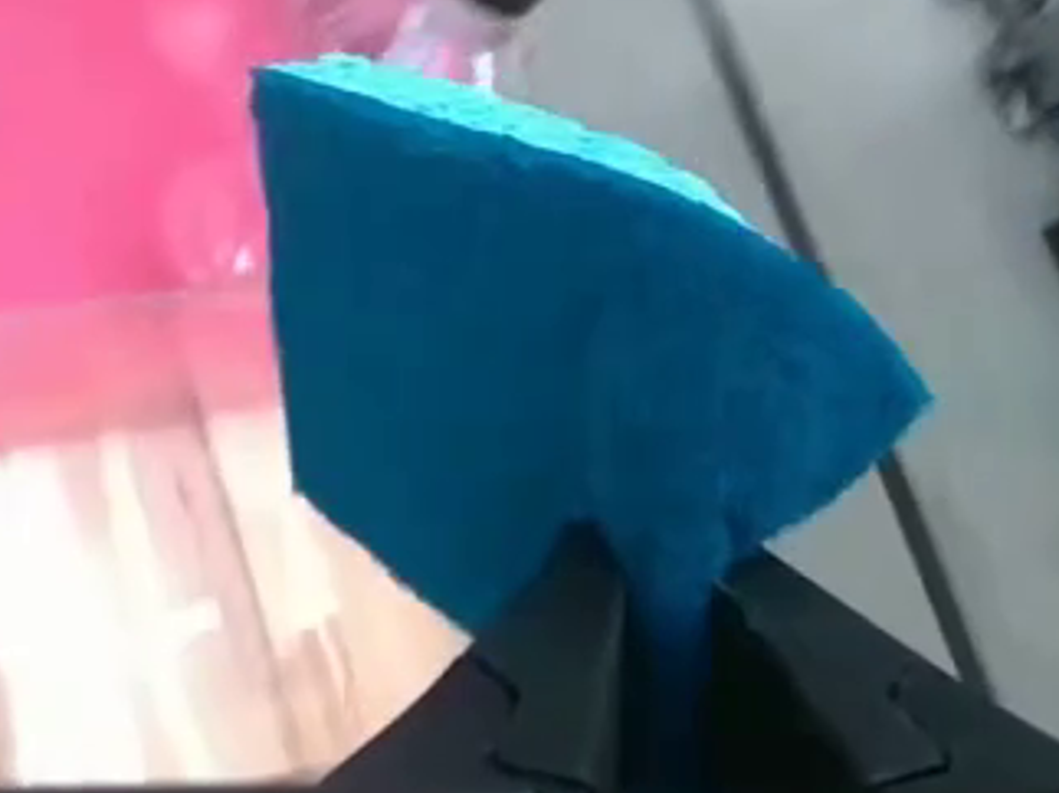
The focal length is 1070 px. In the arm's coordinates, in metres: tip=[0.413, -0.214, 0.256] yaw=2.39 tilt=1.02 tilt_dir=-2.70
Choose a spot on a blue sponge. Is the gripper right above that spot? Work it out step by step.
Blue sponge: at (552, 365)
Going straight down, the gripper lands at: (662, 569)
Gap right in the picture ~ -0.019 m
Gap up in the picture ~ 0.013 m
Picture right, in the arm's axes = (cos(yaw), sin(yaw)) = (cos(2.39), sin(2.39)) = (-0.731, 0.683)
Picture up, in the arm's axes = (-sin(yaw), cos(yaw)) = (-0.683, -0.731)
Move = gap right * picture right + gap up * picture up = -0.019 * (-0.731, 0.683) + 0.013 * (-0.683, -0.731) = (0.005, -0.022) m
New position = tip + move = (0.413, -0.214) + (0.005, -0.022) = (0.418, -0.236) m
Length of the move = sqrt(0.005**2 + (-0.022)**2) = 0.023 m
Lined up (within 0.02 m)? 0.023 >= 0.02, so no
